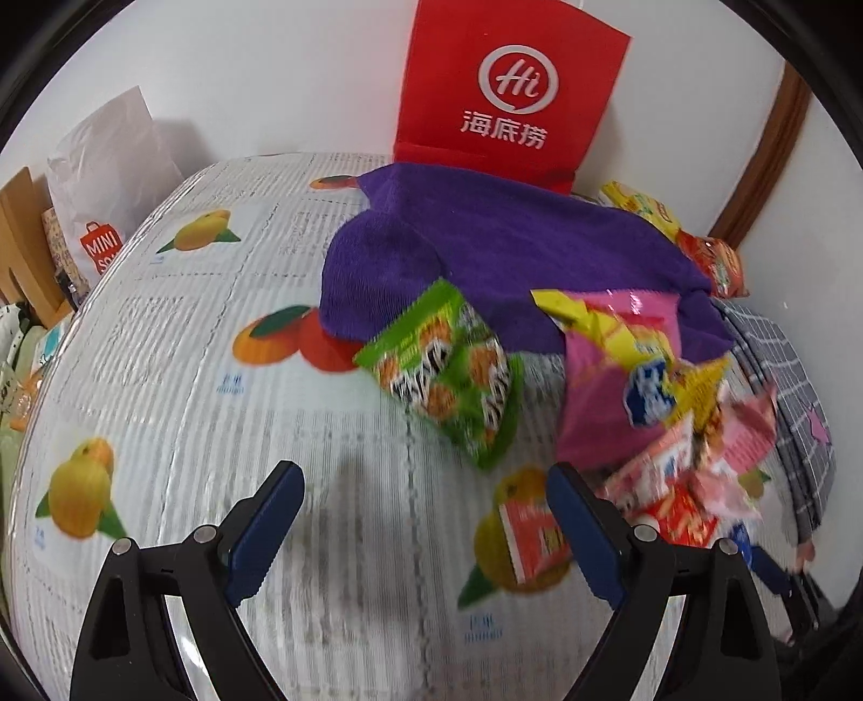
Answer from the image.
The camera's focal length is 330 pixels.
the green snack pack @ column 438, row 358 width estimate (cm): 5
the green snack pack @ column 438, row 358/the purple towel @ column 501, row 239 closer to camera: green snack pack
